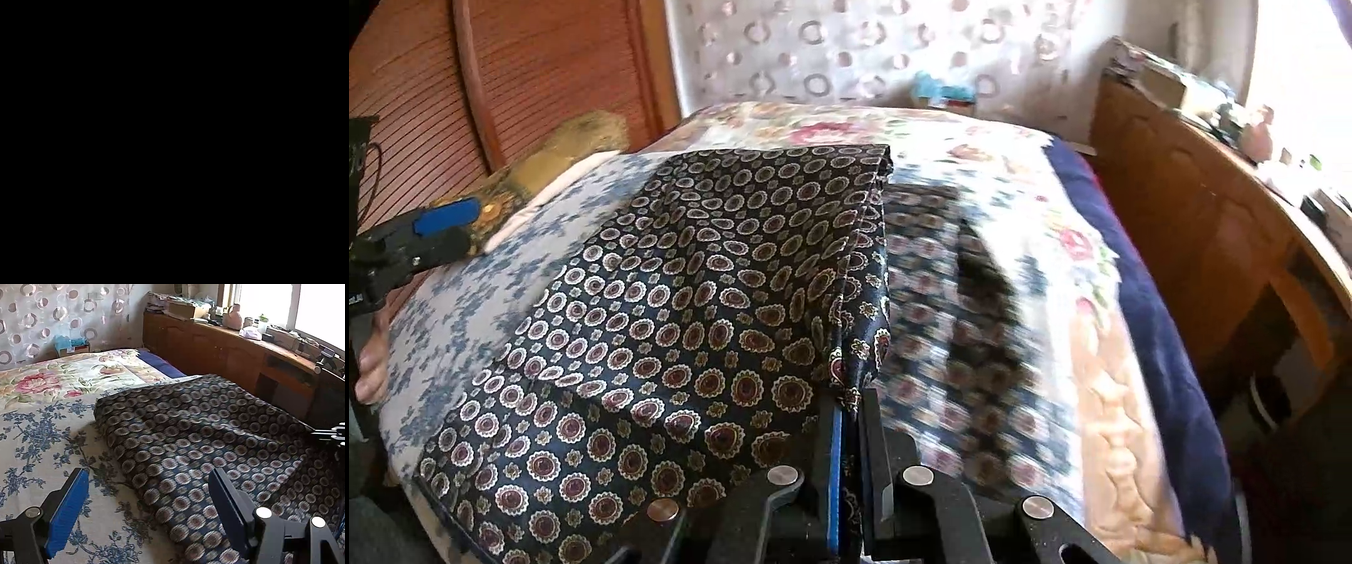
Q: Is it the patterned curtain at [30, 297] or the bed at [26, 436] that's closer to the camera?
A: the bed
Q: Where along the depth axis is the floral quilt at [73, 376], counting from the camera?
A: 100.5cm
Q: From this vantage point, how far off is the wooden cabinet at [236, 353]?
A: 140.6cm
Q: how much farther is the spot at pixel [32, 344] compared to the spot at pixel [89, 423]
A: 117.9cm
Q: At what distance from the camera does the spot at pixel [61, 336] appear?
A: 162.1cm
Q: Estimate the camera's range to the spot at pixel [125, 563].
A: 14.3cm
